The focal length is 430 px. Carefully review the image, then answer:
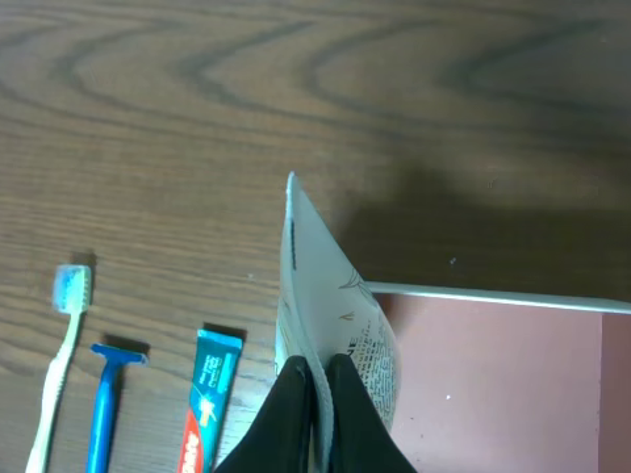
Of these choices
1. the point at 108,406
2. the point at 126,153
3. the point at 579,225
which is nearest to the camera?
the point at 579,225

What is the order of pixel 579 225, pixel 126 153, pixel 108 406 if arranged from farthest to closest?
pixel 126 153 > pixel 108 406 > pixel 579 225

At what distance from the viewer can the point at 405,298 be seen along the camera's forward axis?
0.969 feet

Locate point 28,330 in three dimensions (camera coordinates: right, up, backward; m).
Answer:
(-0.229, -0.075, -0.338)

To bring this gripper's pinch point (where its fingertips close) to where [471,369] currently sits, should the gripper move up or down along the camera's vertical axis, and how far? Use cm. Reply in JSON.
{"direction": "down", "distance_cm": 5.5}

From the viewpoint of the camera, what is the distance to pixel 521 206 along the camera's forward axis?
288 millimetres

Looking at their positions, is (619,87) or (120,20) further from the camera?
(120,20)

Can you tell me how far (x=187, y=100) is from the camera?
1.082 ft

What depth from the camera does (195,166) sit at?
325mm

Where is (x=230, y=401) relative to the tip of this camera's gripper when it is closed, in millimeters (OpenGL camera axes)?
(-61, -85, -214)

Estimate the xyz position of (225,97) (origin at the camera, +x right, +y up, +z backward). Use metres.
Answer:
(-0.069, 0.106, -0.325)

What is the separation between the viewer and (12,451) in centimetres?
33.3

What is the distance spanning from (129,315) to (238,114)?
175 millimetres

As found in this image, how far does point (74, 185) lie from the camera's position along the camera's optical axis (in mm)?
340

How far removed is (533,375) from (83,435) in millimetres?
330

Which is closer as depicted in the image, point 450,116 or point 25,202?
point 450,116

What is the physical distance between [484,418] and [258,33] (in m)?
0.320

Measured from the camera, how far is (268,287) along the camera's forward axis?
1.020ft

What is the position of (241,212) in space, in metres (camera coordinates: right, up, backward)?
(-0.055, 0.018, -0.318)

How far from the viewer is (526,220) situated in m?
0.287

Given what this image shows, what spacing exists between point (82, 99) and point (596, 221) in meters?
0.394

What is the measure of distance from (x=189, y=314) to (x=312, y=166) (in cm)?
14.3

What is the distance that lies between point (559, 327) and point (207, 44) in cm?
32.6

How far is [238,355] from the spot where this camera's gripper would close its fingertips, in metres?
0.221

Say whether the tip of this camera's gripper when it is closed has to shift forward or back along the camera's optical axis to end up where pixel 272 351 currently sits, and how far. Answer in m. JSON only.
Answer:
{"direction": "forward", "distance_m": 0.212}

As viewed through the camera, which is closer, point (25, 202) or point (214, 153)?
point (214, 153)

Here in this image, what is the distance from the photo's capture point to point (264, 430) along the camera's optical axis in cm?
6.1
